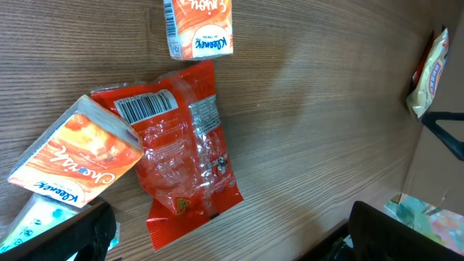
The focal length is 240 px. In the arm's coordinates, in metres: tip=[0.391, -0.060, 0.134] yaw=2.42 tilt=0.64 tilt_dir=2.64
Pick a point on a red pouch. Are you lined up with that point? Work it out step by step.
Red pouch: at (168, 108)
Going straight down, the gripper lands at: (145, 135)
Gap right in the picture ≈ 0.021 m
Gap up in the picture ≈ 0.018 m
Picture right, in the arm's axes = (cos(yaw), sin(yaw)) = (cos(2.42), sin(2.42)) = (-0.751, 0.661)
Picture up, in the arm's axes = (-sin(yaw), cos(yaw)) = (-0.661, -0.751)
Move = gap right * picture right + gap up * picture up = 0.021 * (-0.751, 0.661) + 0.018 * (-0.661, -0.751) = (-0.028, 0.000) m
Goal = tip + move = (0.391, -0.060) + (-0.028, 0.000) = (0.363, -0.060) m
Distance to move = sqrt((-0.028)^2 + 0.000^2) = 0.028 m
Lined up (within 0.02 m)? 0.028 >= 0.02, so no
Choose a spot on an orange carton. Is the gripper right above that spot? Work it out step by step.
Orange carton: at (85, 151)
Going straight down, the gripper lands at: (145, 135)
Gap right in the picture ≈ -0.041 m
Gap up in the picture ≈ 0.001 m
Picture right, in the arm's axes = (cos(yaw), sin(yaw)) = (cos(2.42), sin(2.42)) = (-0.751, 0.661)
Picture up, in the arm's axes = (-sin(yaw), cos(yaw)) = (-0.661, -0.751)
Move = gap right * picture right + gap up * picture up = -0.041 * (-0.751, 0.661) + 0.001 * (-0.661, -0.751) = (0.030, -0.028) m
Goal = tip + move = (0.391, -0.060) + (0.030, -0.028) = (0.421, -0.088) m
Distance to move = sqrt(0.030^2 + (-0.028)^2) = 0.041 m
Lined up (within 0.02 m)? 0.041 >= 0.02, so no
